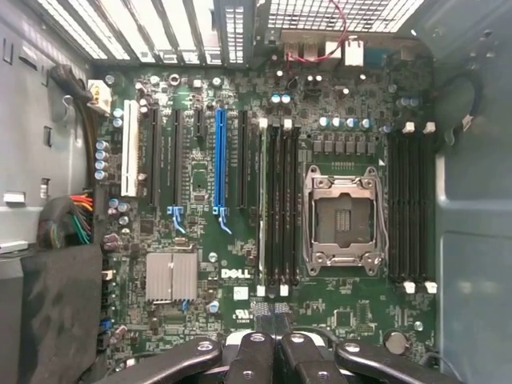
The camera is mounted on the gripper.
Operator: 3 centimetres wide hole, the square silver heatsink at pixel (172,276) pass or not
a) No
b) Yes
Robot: a
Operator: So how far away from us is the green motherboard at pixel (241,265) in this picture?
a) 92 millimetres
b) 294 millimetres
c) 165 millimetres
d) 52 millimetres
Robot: b
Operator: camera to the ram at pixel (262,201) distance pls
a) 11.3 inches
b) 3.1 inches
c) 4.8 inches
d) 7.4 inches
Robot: a
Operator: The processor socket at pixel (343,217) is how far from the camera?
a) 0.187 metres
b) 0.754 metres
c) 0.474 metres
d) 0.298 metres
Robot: d
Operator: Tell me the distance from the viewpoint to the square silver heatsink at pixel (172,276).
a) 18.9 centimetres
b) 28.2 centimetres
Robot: b
